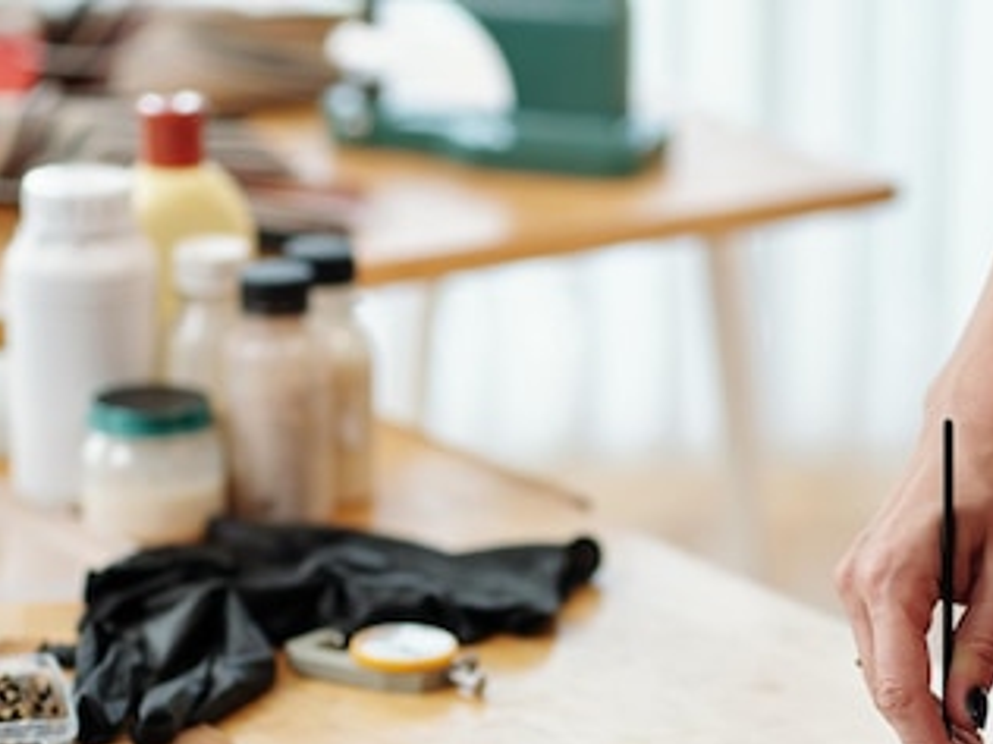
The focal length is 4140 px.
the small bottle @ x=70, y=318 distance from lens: 1.65 metres
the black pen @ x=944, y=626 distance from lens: 1.39 metres
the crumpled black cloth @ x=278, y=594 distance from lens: 1.55 metres
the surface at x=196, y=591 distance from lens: 1.54 metres
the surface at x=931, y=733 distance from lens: 1.37 metres
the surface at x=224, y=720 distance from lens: 1.47 metres
